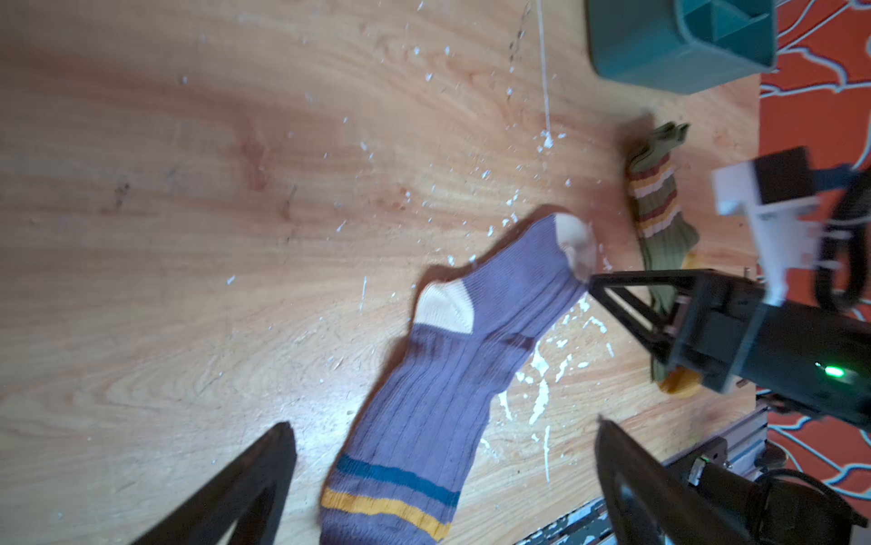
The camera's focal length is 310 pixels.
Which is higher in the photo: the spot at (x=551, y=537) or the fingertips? The fingertips
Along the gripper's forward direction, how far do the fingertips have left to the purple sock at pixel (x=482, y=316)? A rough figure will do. 5 inches
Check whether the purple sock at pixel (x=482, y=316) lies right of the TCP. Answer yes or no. Yes
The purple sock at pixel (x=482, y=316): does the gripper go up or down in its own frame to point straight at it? Down
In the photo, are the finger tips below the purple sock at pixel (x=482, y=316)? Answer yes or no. Yes
